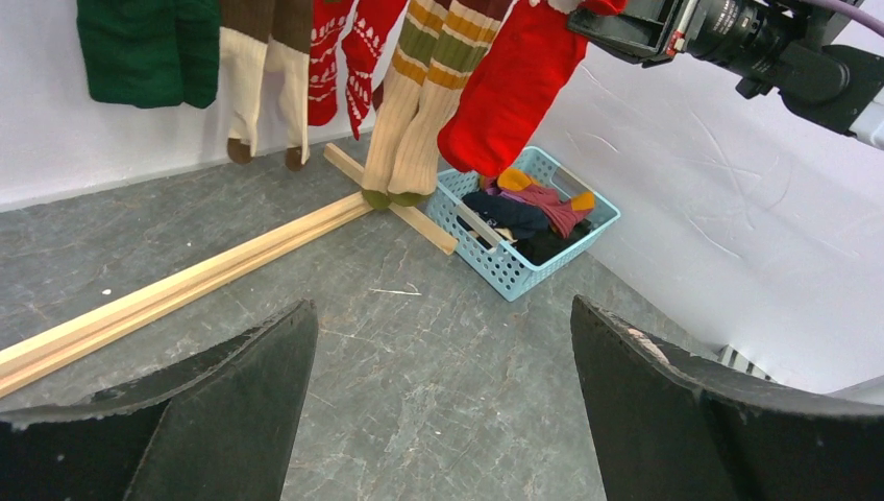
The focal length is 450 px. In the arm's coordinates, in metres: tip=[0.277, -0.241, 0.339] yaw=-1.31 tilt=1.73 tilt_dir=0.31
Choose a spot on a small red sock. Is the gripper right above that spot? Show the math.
Small red sock: at (517, 82)
Spot straight below the gripper: below the picture
Error right in the picture ≈ 0.081 m
Error up in the picture ≈ 0.327 m
Picture right, in the arm's axes = (cos(yaw), sin(yaw)) = (cos(-1.31), sin(-1.31)) = (0.258, -0.966)
Picture up, in the arm's axes = (-sin(yaw), cos(yaw)) = (0.966, 0.258)
Move = error right × picture right + error up × picture up = 0.081 × (0.258, -0.966) + 0.327 × (0.966, 0.258) = (0.337, 0.006) m
Target = tip + move = (0.277, -0.241) + (0.337, 0.006) = (0.614, -0.235) m
Distance to move = √(0.337² + 0.006²) = 0.337 m
Lined up (within 0.02 m)? 0.337 ≥ 0.02, so no
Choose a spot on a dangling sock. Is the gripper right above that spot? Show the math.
Dangling sock: at (407, 72)
Spot straight below the gripper: below the picture
Error right in the picture ≈ -0.018 m
Error up in the picture ≈ 0.428 m
Picture right, in the arm's axes = (cos(yaw), sin(yaw)) = (cos(-1.31), sin(-1.31)) = (0.258, -0.966)
Picture up, in the arm's axes = (-sin(yaw), cos(yaw)) = (0.966, 0.258)
Move = error right × picture right + error up × picture up = -0.018 × (0.258, -0.966) + 0.428 × (0.966, 0.258) = (0.409, 0.128) m
Target = tip + move = (0.277, -0.241) + (0.409, 0.128) = (0.686, -0.113) m
Distance to move = √(0.409² + 0.128²) = 0.429 m
Lined up (within 0.02 m)? 0.429 ≥ 0.02, so no
